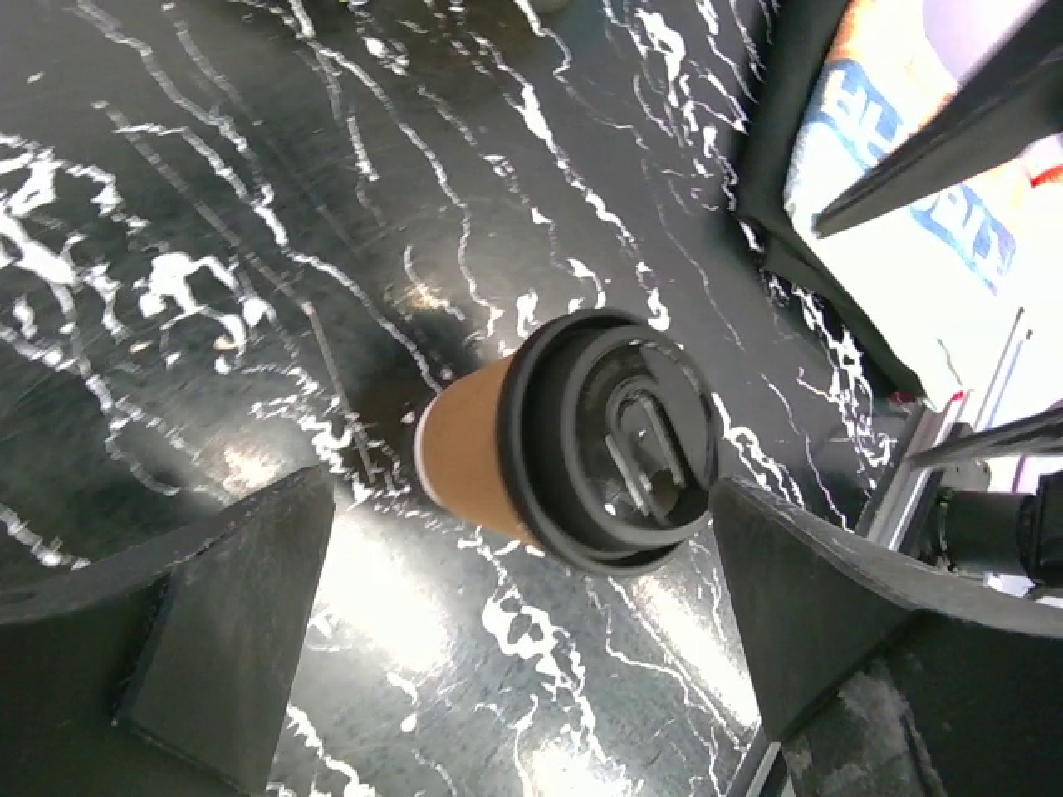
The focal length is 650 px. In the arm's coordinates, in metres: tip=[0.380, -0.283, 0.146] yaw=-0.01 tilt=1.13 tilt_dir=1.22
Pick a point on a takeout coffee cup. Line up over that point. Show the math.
Takeout coffee cup: pixel (573, 447)
Going straight down, the gripper lands at: (338, 493)
Offset right in the picture ~ 0.035 m
Offset up in the picture ~ 0.012 m
Picture right, in the arm's axes = (cos(yaw), sin(yaw)) = (cos(-0.01), sin(-0.01)) = (1.000, -0.010)
Picture up, in the arm's axes = (-sin(yaw), cos(yaw)) = (0.010, 1.000)
Move = offset right * picture right + offset up * picture up = 0.035 * (1.000, -0.010) + 0.012 * (0.010, 1.000) = (0.035, 0.012) m
Target = tip + move = (0.380, -0.283) + (0.035, 0.012) = (0.415, -0.271) m
Length of the move = sqrt(0.035**2 + 0.012**2) = 0.037 m
Already lined up (within 0.02 m)? 0.037 >= 0.02, so no
